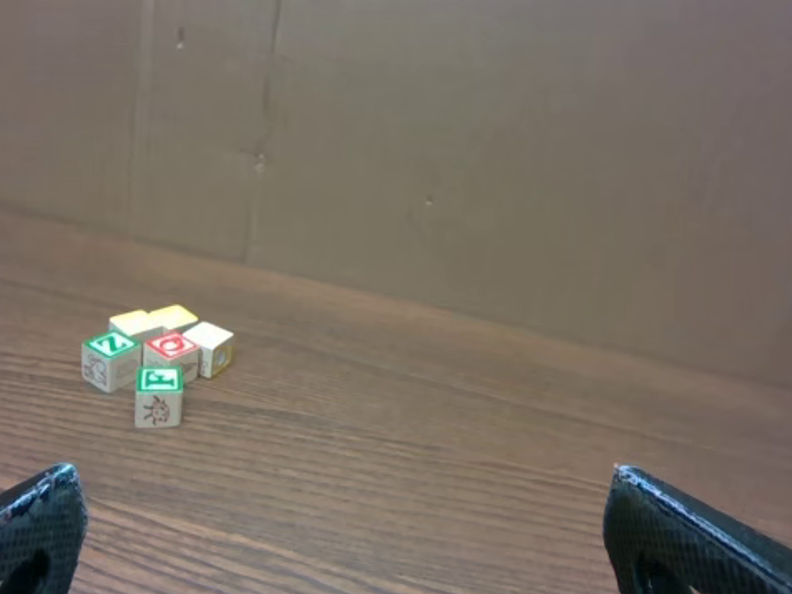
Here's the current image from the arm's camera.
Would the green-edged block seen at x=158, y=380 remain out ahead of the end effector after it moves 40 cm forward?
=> No.
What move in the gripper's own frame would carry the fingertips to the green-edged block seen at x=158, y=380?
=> Left: 12.6 cm; down: 13.3 cm; forward: 23.8 cm.
